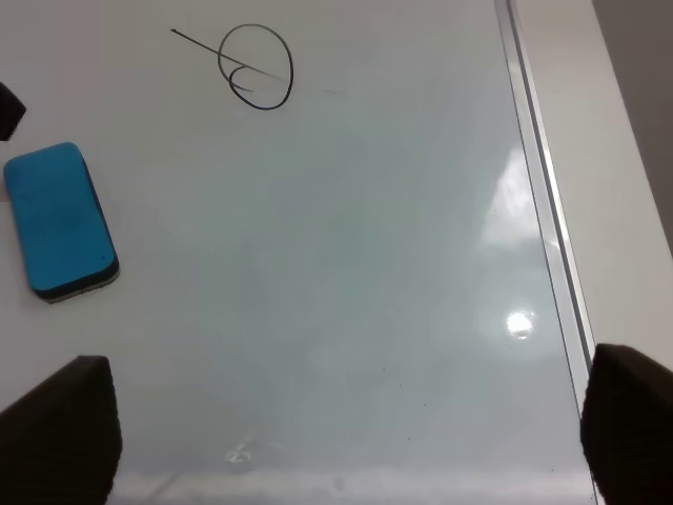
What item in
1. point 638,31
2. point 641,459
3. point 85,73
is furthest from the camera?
point 638,31

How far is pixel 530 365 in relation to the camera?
1.338 feet

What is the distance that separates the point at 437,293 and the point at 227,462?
0.172 m

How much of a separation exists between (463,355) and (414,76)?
0.243 meters

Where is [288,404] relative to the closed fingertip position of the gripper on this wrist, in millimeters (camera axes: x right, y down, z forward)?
(-32, 59, 258)

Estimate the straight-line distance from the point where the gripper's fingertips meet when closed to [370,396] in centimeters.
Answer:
27.3

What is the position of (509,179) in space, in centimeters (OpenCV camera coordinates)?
(12.8, -5.6, 48.4)

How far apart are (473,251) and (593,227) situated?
10.1cm

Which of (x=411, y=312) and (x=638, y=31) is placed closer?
(x=411, y=312)

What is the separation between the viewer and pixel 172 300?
1.326ft

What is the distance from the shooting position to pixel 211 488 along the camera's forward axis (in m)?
0.348

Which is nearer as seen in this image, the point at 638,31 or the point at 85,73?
the point at 85,73

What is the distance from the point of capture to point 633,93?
1.950ft

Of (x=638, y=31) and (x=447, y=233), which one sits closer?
(x=447, y=233)

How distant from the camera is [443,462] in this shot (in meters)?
0.369

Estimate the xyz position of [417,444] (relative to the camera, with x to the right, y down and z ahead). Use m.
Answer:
(0.046, 0.111, 0.373)

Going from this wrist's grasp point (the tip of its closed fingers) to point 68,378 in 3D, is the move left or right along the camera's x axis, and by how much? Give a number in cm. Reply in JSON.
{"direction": "left", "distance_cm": 4.6}

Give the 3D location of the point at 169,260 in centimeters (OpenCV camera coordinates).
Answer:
(-11.0, 0.5, 41.9)

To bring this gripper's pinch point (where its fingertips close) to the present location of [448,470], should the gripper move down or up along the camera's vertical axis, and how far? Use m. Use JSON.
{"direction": "down", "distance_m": 0.094}

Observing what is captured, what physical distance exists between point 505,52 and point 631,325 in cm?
25.9

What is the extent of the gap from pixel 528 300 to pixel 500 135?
0.473 ft

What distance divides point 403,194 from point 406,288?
77 millimetres

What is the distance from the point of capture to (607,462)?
0.373 feet

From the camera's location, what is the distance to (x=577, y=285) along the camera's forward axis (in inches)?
17.65

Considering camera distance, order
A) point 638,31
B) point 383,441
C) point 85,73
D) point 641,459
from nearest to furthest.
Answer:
point 641,459 → point 383,441 → point 85,73 → point 638,31

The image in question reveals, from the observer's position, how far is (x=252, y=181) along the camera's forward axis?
18.02 inches

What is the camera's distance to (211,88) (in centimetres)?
49.9
